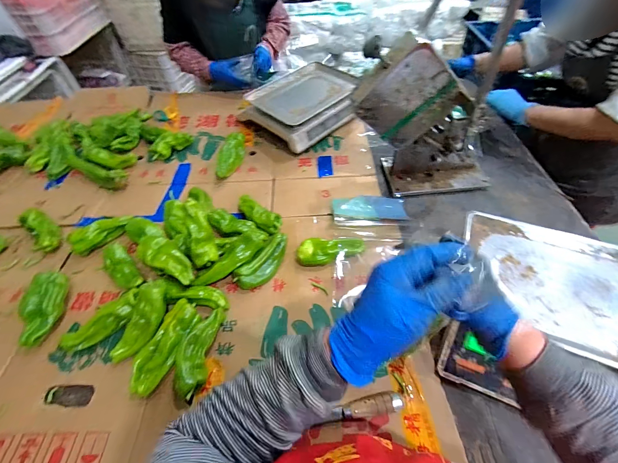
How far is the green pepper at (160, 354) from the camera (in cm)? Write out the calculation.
Opposite edges: (195, 307), (131, 393)
Actual size ≈ 19.9 cm
Size in the image = √((195 - 131)² + (393 - 307)²) = 107 px
Focal length ≈ 280 px
Depth = focal length × actual size / size in the image = 280 × 19.9 / 107 = 52.1 cm
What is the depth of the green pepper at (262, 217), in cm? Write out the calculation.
Opposite edges: (238, 202), (280, 228)
Actual size ≈ 12.4 cm
Size in the image = √((280 - 238)² + (228 - 202)²) = 49 px
Depth = focal length × actual size / size in the image = 280 × 12.4 / 49 = 70.9 cm
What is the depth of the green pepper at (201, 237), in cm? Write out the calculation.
Opposite edges: (189, 198), (207, 266)
Actual size ≈ 14.8 cm
Size in the image = √((207 - 189)² + (266 - 198)²) = 70 px
Depth = focal length × actual size / size in the image = 280 × 14.8 / 70 = 59.2 cm
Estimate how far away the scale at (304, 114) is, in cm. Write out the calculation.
Opposite edges: (237, 116), (357, 78)
Actual size ≈ 42.3 cm
Size in the image = √((357 - 237)² + (116 - 78)²) = 126 px
Depth = focal length × actual size / size in the image = 280 × 42.3 / 126 = 94.0 cm
